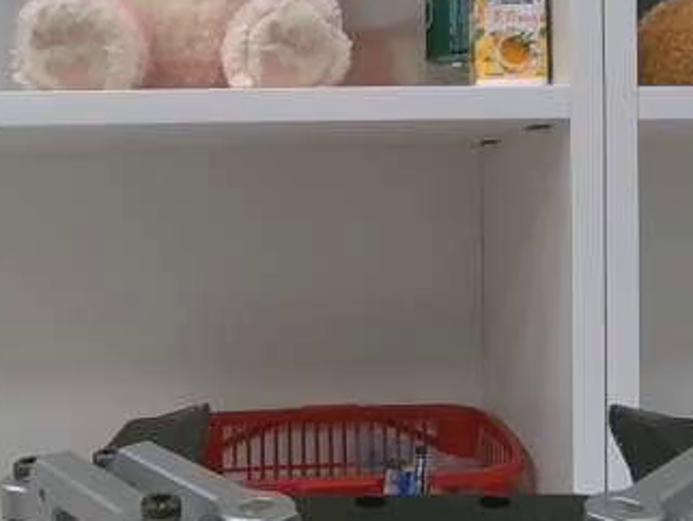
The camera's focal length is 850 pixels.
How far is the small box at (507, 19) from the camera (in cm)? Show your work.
True span ~ 4.3 cm
Opposite edges: (472, 19), (547, 19)
Span in pixels = 547 - 472 = 75 px
Distance = focal length * true span / span in pixels = 850 * 4.3 / 75 = 48.7 cm
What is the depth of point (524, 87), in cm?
45.6
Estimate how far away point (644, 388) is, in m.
0.717
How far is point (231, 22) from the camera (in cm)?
48.0
